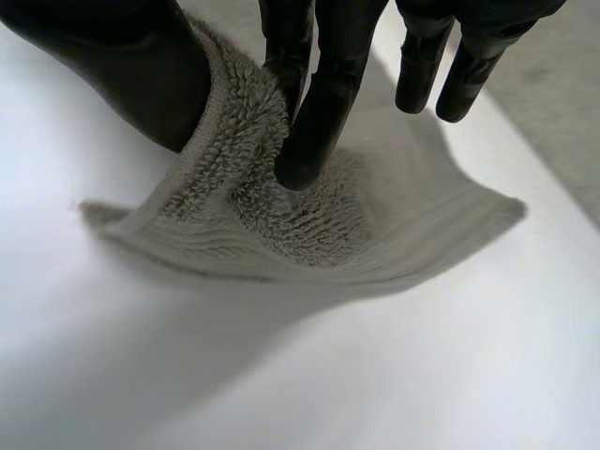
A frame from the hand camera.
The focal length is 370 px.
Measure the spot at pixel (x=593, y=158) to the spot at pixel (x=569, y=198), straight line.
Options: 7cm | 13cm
7cm
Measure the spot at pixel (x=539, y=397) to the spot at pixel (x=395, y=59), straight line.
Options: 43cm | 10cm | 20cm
43cm
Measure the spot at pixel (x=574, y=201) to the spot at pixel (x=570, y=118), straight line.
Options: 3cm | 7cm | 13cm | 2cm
13cm
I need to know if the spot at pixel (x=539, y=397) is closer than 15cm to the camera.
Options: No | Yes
No
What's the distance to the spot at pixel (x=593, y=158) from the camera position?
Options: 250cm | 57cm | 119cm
57cm
